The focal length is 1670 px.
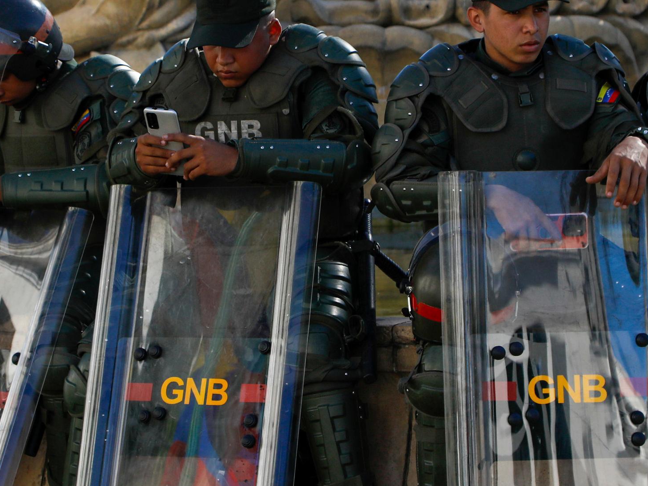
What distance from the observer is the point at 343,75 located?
4.41 m

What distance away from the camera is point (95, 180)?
4.42 metres

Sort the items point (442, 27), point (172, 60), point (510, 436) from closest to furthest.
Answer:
point (510, 436) → point (172, 60) → point (442, 27)

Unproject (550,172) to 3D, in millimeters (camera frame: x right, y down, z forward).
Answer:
(528, -165, 3888)

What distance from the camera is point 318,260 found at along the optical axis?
4307mm

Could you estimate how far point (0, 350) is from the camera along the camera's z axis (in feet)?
14.5

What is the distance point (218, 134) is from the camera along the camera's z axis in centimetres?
446

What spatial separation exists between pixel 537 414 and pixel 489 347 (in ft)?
0.61

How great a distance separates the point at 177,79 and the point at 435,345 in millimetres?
1125

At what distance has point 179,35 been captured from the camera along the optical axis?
9.34 metres

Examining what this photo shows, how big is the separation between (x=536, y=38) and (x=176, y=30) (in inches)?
219

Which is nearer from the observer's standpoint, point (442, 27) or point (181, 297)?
point (181, 297)

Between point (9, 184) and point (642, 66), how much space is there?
6.31 metres

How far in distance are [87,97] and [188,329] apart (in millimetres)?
1049

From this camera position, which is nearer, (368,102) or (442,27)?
(368,102)

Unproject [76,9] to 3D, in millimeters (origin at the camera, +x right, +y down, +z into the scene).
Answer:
(-1434, -1355, 9611)

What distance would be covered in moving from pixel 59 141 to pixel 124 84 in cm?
25

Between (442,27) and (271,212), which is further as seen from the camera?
(442,27)

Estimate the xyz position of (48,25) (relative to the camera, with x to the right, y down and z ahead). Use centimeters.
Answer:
(-80, -63, 483)

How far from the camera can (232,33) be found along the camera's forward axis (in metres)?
4.27

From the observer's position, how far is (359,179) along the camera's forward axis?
14.3 ft

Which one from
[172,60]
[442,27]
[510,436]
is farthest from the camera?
[442,27]

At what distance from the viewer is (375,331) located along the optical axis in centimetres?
426
